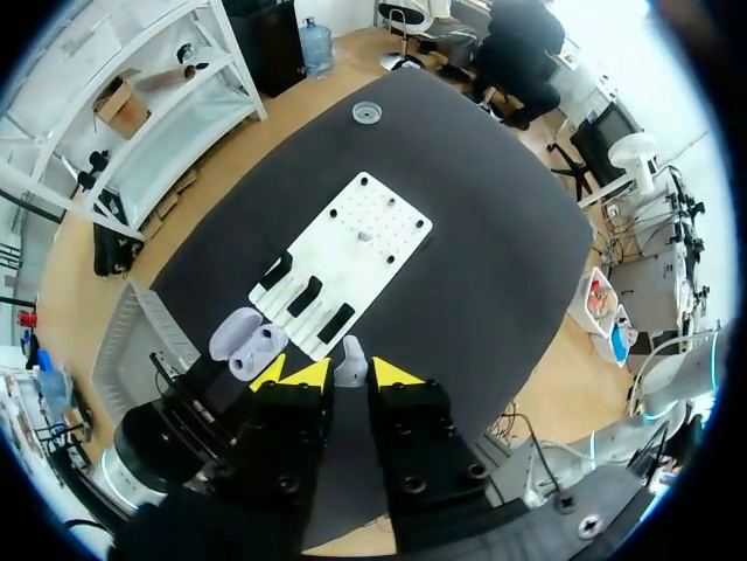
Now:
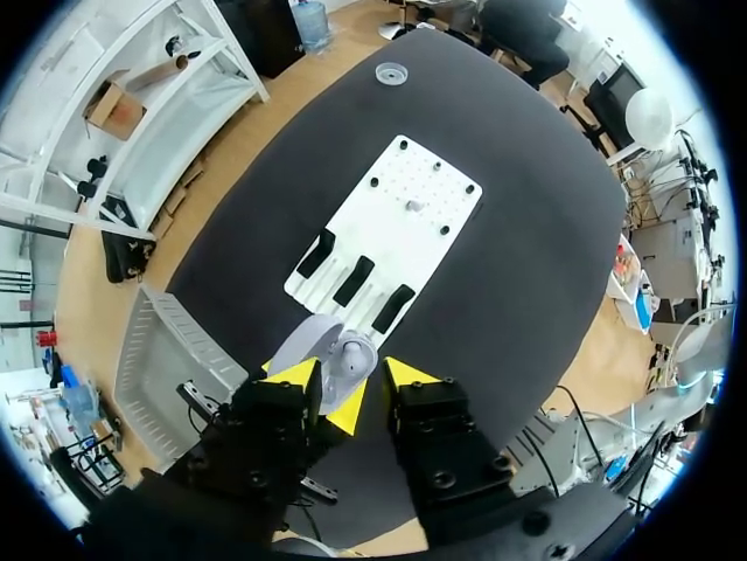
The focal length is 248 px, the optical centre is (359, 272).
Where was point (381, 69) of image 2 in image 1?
[358, 108]
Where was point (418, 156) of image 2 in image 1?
[376, 192]
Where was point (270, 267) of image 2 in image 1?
[238, 278]
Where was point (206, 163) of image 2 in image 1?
[199, 172]
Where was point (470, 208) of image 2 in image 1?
[418, 241]
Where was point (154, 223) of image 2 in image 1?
[145, 224]
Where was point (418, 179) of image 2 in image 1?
[373, 212]
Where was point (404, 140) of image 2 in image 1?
[365, 177]
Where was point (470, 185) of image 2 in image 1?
[420, 220]
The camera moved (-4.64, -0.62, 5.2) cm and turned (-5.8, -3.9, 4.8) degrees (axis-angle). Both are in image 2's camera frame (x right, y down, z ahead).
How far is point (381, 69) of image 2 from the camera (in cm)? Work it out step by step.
Match in image 1: (358, 108)
Lens distortion: too large to triangulate
Depth by eye ~ 35.4 cm
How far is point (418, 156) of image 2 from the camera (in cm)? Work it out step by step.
Match in image 1: (376, 192)
Lens distortion: too large to triangulate
Depth by eye ~ 34.0 cm
